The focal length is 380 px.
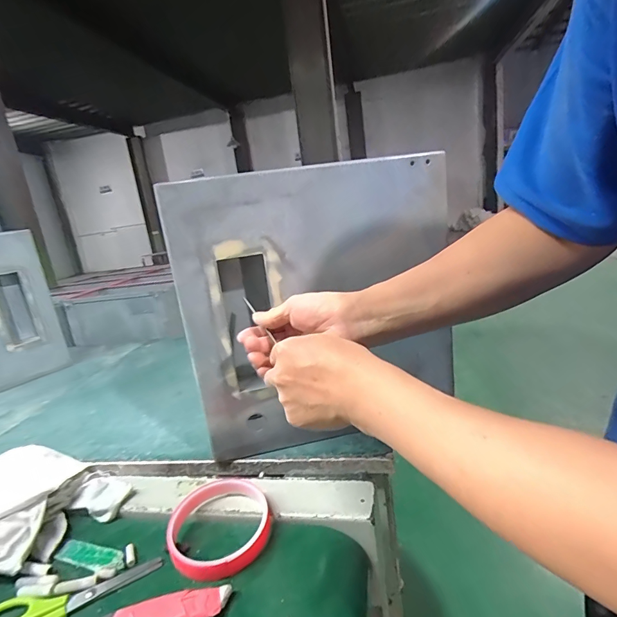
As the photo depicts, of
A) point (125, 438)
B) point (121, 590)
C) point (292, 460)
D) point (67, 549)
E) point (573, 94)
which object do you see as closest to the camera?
point (573, 94)

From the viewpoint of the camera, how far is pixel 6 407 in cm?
71.4

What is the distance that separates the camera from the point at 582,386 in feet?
5.084

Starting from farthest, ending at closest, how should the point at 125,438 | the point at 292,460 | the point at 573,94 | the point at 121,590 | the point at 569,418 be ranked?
the point at 569,418 > the point at 125,438 > the point at 292,460 > the point at 121,590 > the point at 573,94

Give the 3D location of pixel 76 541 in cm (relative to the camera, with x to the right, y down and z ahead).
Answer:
(-21.1, 21.2, 35.0)

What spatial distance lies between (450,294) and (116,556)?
35.9cm

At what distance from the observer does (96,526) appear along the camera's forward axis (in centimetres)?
36.7

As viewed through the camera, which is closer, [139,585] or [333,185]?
[139,585]

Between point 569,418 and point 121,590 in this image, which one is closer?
point 121,590

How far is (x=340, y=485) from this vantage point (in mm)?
366

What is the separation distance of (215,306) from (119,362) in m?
0.570

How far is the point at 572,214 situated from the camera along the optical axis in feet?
0.962

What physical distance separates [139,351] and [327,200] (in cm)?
67.8

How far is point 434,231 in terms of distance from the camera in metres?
0.438

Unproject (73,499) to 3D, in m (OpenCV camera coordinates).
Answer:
(-0.238, 0.194, 0.390)

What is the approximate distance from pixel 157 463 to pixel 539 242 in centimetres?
47.4

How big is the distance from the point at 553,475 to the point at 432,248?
0.314 m

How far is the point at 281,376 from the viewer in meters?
0.278

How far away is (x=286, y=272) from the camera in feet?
1.360

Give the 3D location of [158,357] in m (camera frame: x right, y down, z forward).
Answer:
(-0.335, 0.109, 0.858)

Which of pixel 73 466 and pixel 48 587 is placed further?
pixel 73 466

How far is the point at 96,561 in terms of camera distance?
0.327m

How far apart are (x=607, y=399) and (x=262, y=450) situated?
160.8 cm
